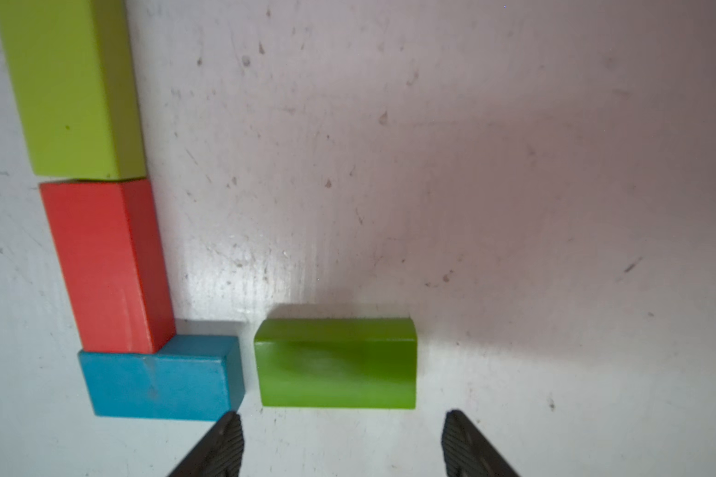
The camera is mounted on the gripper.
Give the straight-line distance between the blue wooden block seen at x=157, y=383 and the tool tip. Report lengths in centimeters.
8.2 centimeters
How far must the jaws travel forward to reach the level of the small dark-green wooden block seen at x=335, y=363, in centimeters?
2.2 centimeters
